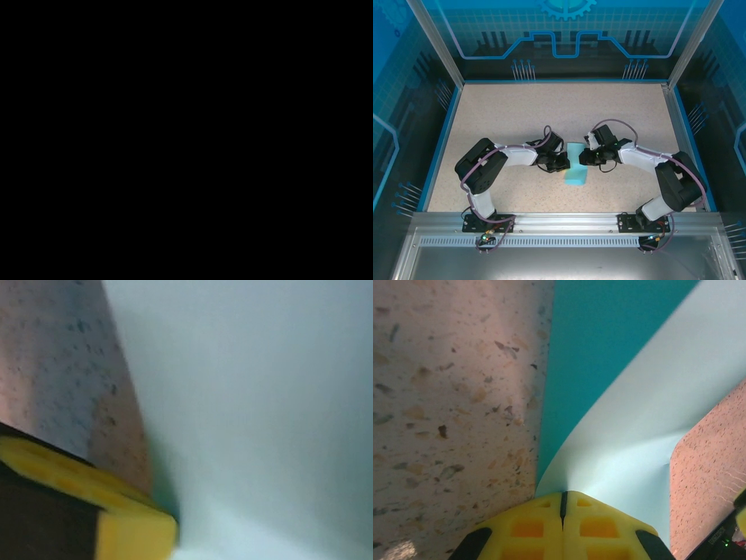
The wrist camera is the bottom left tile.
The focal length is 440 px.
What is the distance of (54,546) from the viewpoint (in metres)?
0.115

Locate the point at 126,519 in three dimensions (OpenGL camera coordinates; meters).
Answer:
(-0.017, -0.028, -0.123)

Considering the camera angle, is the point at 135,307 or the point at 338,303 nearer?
the point at 338,303

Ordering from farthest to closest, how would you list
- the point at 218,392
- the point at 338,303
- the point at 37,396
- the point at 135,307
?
the point at 37,396, the point at 135,307, the point at 218,392, the point at 338,303

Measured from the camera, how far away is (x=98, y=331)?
0.171m

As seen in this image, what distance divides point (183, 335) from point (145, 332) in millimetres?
17

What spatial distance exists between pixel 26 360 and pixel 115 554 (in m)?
0.111

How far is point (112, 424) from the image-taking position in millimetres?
169

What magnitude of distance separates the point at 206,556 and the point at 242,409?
52 millimetres

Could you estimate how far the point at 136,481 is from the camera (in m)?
0.163

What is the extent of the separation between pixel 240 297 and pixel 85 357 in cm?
7.0

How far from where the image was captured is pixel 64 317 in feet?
0.597

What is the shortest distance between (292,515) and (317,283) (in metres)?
0.065

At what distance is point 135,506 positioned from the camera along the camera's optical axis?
139 millimetres

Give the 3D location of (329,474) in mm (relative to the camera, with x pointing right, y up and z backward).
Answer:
(39, -15, -118)

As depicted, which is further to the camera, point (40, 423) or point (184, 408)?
point (40, 423)

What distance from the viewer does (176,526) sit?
150mm

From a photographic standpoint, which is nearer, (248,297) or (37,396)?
(248,297)

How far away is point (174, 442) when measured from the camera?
0.151 meters

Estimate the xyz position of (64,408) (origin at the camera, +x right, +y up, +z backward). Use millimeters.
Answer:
(-50, 4, -185)

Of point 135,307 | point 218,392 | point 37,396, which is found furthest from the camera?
point 37,396

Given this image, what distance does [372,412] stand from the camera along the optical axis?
0.364ft

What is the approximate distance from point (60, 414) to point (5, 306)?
5.8 cm
